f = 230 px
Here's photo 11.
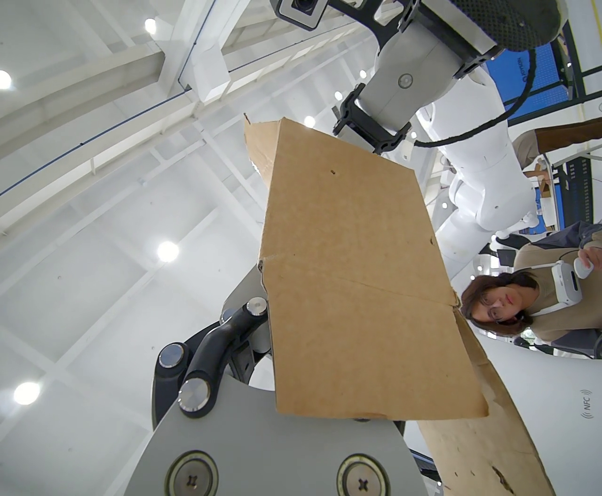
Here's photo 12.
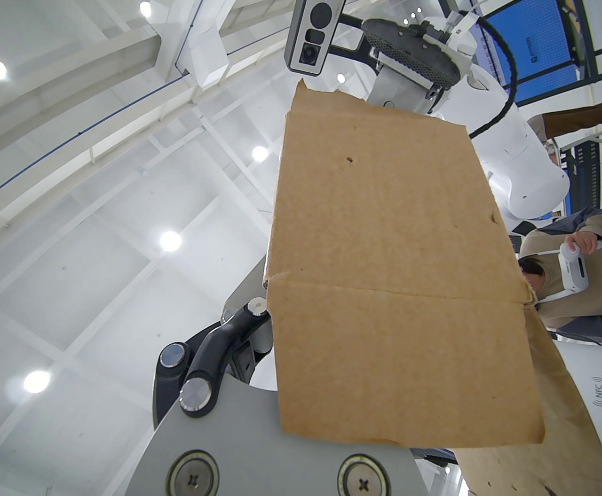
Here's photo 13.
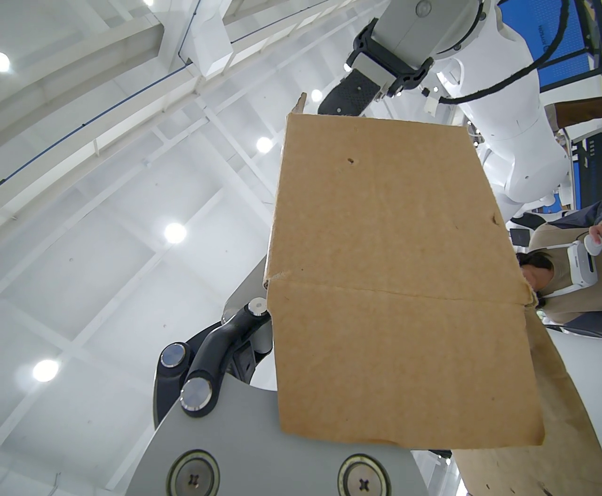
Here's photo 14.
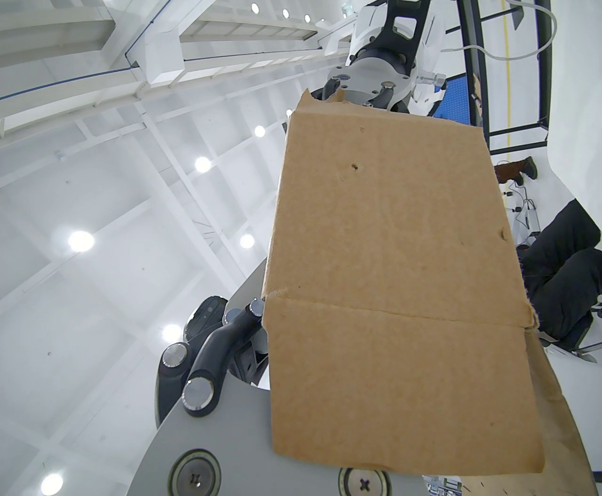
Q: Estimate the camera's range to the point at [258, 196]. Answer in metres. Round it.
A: Around 5.5m.
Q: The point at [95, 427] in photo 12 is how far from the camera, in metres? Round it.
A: Estimated at 3.8m.
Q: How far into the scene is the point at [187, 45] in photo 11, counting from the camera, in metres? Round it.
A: It's roughly 3.4m from the lens.
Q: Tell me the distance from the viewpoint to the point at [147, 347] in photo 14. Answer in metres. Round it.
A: Approximately 4.1m.
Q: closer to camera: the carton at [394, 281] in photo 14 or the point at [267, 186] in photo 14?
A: The carton at [394, 281] in photo 14, by the look of it.
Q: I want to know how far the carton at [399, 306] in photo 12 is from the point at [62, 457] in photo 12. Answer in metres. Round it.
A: I'd say 6.2m.
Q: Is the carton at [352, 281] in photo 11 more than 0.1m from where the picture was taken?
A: no
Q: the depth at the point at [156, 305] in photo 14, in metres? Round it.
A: 4.2m from the camera.
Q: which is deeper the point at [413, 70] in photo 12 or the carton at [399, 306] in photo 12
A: That would be the point at [413, 70] in photo 12.
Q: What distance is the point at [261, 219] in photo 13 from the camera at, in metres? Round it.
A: 4.8m from the camera.
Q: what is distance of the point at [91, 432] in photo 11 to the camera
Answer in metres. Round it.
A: About 3.7m.
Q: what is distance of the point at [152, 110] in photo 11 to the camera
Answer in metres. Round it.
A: It's 3.7m away.
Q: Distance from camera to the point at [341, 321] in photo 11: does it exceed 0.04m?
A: yes
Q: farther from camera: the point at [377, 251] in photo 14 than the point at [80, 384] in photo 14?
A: no
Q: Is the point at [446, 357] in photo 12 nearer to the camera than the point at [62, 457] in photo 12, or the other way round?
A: The point at [446, 357] in photo 12, I think.
